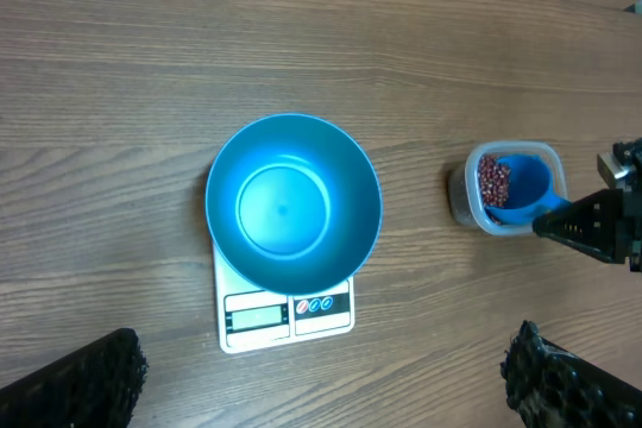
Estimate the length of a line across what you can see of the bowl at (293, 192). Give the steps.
Actual span ≈ 16.8 cm
Edges: (293, 113), (293, 294)
Span in pixels = 294 − 113 = 181 px
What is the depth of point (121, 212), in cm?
38.8
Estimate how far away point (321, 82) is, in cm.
48.8
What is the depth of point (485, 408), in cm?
52.4
